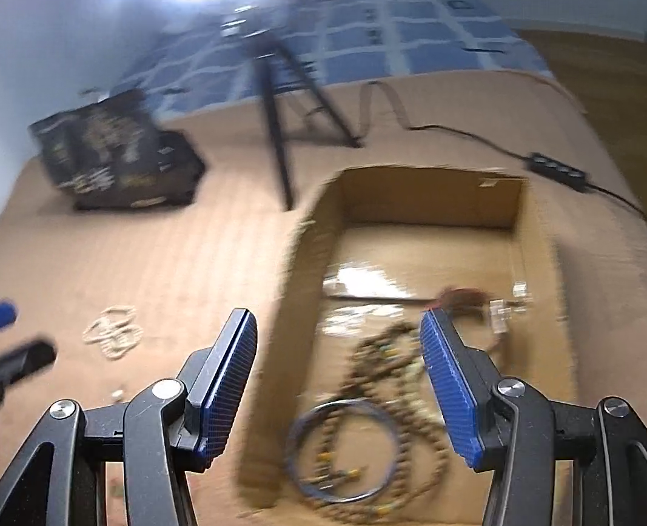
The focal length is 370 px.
So how far away from us is the cardboard box near x=539, y=252 in this picture?

23.4cm

is the camera less than 50cm away from the watch near x=467, y=302

yep

Depth of the point at x=219, y=37 from the viewer?

82.5cm

Depth to the point at x=416, y=446, please.

21.8cm

Work out how far the point at x=182, y=47 is from the camera's viewpoint.

85.9cm

How far away does the point at x=320, y=299 sit from the point where this was shot?

29.4cm

whether the point at x=530, y=344 is farther from the viewer than the point at x=405, y=499

yep

If I'm looking through this camera, how far away is the point at x=173, y=239?

38.9cm

